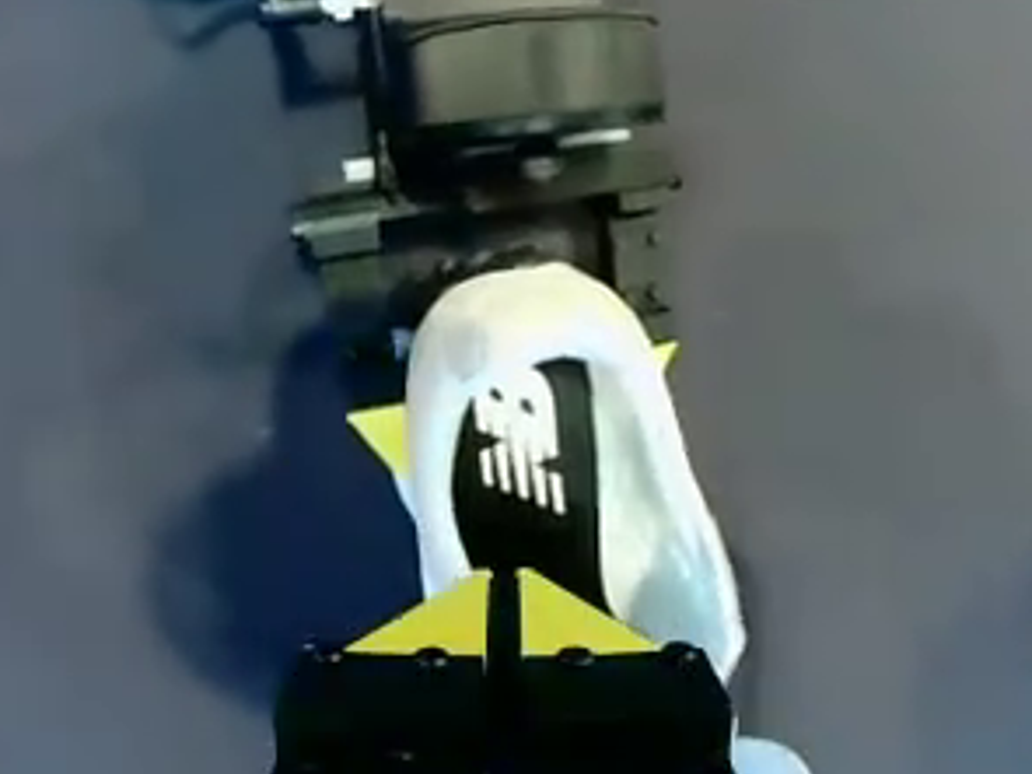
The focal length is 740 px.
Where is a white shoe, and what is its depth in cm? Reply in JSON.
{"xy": [592, 495], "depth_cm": 26.3}
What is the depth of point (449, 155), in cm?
21.9
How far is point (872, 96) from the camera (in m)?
0.34
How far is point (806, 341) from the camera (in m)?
0.33
